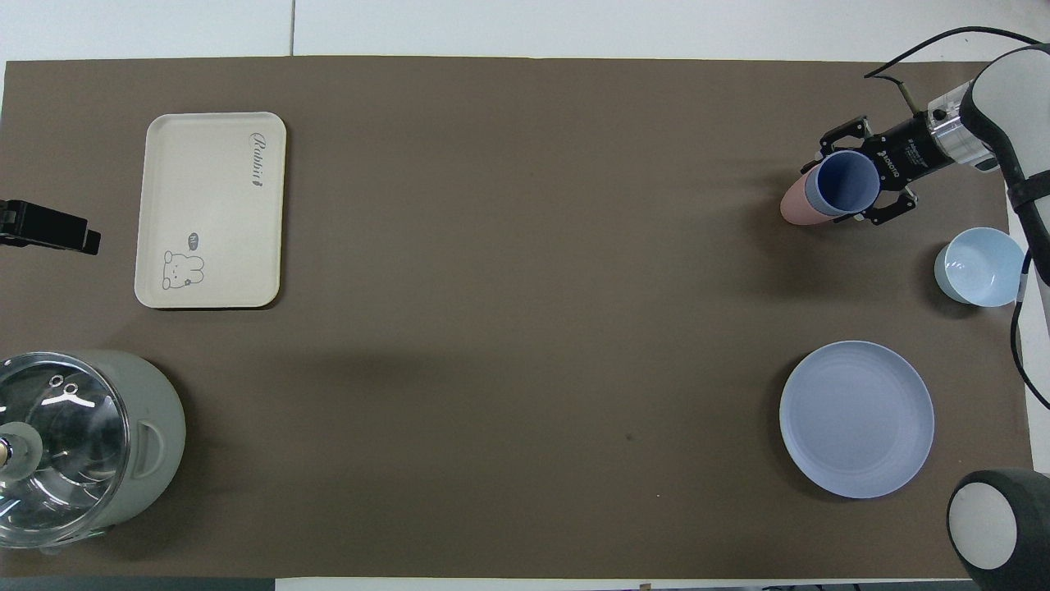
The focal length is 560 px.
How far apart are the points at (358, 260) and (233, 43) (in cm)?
41.6
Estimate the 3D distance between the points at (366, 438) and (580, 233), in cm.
44.9
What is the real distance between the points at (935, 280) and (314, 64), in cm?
101.7
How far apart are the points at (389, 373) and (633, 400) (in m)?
0.37
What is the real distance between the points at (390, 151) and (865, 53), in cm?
78.1
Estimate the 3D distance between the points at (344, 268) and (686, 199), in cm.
54.1
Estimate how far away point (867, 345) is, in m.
0.84
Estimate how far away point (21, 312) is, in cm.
85.0
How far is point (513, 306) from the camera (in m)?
0.86
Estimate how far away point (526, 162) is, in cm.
88.3
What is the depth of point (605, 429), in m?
0.84
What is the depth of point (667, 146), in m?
0.89
